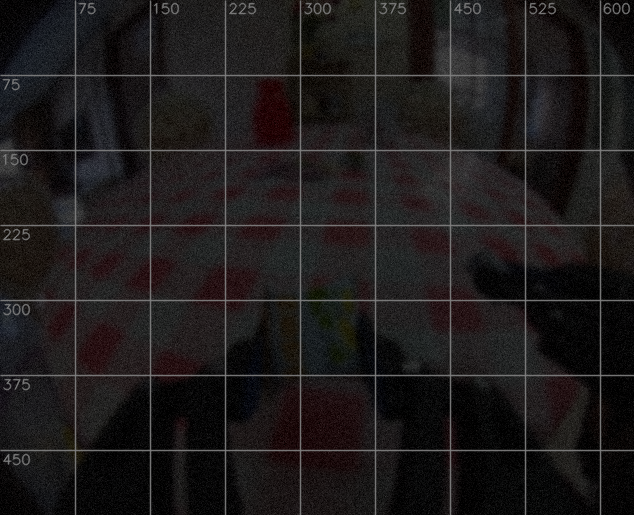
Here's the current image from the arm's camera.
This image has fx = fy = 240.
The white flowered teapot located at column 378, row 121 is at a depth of 65 cm.
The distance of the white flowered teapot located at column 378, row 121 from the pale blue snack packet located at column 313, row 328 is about 74 cm.
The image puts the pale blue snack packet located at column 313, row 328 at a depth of 10 cm.
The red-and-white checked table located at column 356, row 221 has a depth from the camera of 32 cm.
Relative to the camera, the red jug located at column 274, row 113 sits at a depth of 67 cm.
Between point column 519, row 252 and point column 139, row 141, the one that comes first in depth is point column 519, row 252.
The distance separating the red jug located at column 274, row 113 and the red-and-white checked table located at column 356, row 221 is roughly 58 cm.
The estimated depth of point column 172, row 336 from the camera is 18 cm.
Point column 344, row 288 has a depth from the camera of 11 cm.
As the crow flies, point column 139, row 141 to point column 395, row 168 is 127 cm.
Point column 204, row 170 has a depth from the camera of 57 cm.
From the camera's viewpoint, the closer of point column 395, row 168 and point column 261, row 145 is point column 395, row 168.
